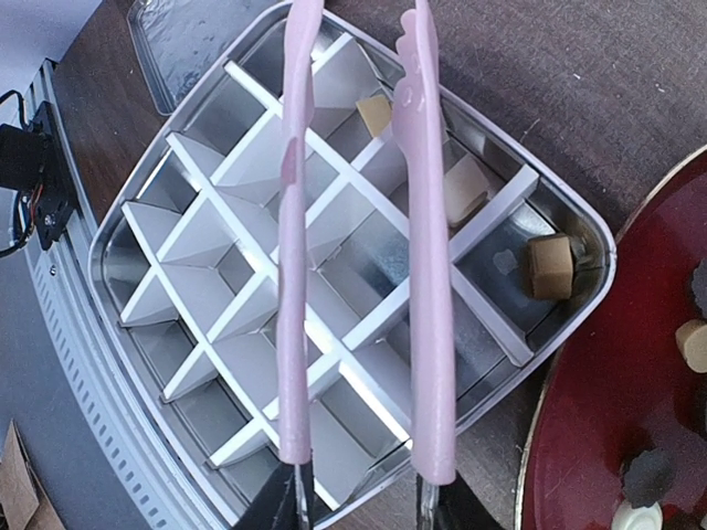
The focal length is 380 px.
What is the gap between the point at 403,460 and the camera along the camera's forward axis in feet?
0.40

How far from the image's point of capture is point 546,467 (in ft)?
0.46

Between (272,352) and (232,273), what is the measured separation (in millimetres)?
51

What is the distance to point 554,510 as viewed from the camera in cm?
13.6

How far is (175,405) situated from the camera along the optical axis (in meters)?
0.16

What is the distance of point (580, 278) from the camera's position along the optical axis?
12.5cm

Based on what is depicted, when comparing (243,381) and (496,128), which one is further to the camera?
(243,381)

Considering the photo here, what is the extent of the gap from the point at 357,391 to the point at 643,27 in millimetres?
253

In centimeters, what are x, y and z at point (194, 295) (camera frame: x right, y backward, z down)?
(-7.6, -16.2, 1.6)

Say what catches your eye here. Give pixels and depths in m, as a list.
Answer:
- tin (111, 232): 0.173 m

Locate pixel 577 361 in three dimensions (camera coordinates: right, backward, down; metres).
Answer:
(0.095, -0.141, 0.044)

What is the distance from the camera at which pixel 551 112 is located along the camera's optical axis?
0.15m

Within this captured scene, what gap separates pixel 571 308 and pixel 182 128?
18.6 centimetres

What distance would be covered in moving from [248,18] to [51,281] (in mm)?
289

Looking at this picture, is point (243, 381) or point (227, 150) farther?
point (227, 150)

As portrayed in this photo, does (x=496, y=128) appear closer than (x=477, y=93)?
Yes

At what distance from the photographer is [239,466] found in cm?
15.7

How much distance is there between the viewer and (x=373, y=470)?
14.5 cm
